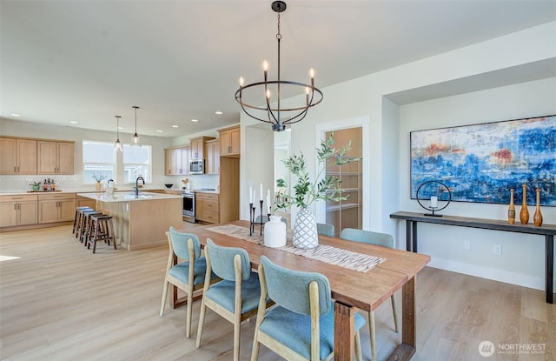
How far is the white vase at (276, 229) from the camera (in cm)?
209.2
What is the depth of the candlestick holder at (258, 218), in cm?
250.8
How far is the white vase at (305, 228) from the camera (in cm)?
203.3
